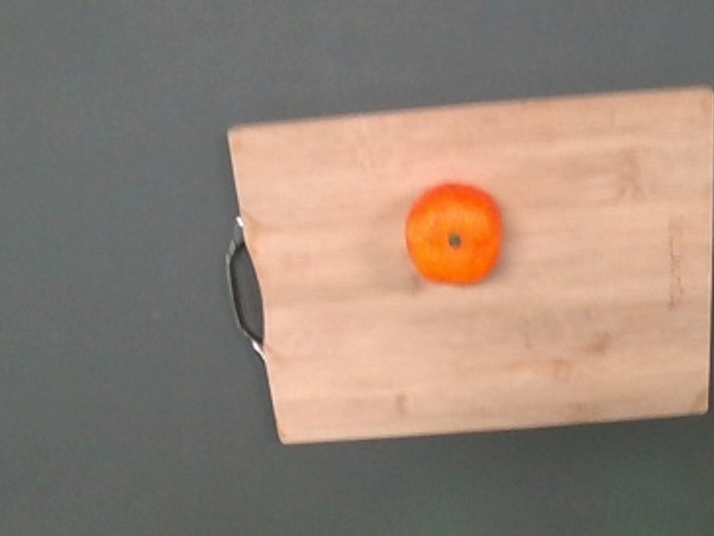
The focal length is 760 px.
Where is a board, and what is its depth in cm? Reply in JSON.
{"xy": [603, 358], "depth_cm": 56.4}
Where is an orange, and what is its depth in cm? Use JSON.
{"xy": [456, 236], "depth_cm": 48.1}
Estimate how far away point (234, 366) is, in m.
0.581
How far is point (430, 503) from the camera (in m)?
0.616
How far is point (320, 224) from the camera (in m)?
0.536
